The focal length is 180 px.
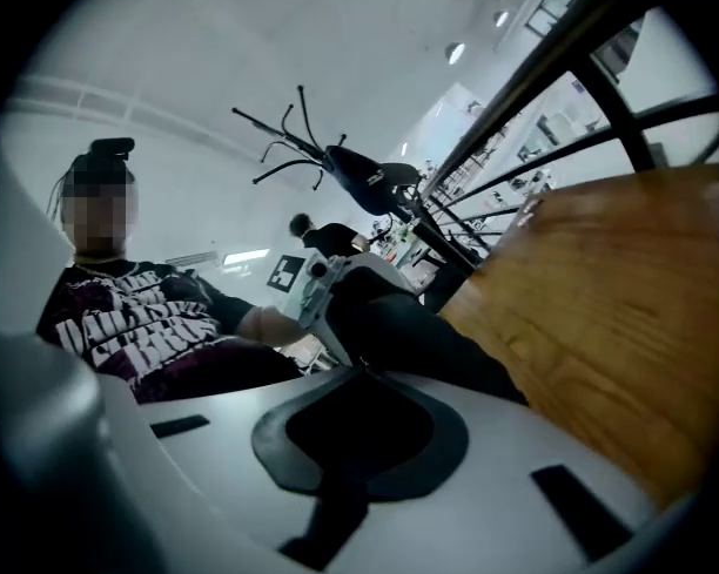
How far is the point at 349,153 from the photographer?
0.443m

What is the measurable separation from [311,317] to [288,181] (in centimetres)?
423.6

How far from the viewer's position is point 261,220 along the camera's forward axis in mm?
3555

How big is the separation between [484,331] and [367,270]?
306mm

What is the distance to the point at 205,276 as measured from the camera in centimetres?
232.6

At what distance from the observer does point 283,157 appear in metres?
2.818

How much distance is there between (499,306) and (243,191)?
3728 millimetres

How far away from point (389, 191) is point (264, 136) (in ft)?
10.466

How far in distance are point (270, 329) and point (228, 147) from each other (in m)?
2.969

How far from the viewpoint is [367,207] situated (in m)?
0.492

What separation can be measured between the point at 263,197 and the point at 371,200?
3.700 m

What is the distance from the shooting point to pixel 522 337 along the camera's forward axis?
0.749ft

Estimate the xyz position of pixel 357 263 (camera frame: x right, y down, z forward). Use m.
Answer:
(-0.002, -0.027, 0.202)

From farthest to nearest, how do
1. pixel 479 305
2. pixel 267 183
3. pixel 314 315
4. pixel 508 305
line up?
pixel 267 183 > pixel 479 305 > pixel 508 305 > pixel 314 315

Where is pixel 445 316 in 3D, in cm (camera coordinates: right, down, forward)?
(25.8, 8.9, 49.7)

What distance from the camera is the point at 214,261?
92.14 inches

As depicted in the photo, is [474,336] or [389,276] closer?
[389,276]

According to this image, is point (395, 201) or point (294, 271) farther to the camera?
point (395, 201)

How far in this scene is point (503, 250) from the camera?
0.407 m

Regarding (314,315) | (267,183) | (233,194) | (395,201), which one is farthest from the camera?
(267,183)

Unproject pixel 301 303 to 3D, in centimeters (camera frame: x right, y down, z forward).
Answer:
(-7.3, 2.1, 21.7)

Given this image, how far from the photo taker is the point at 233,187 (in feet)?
7.723

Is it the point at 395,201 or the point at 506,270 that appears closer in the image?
the point at 506,270
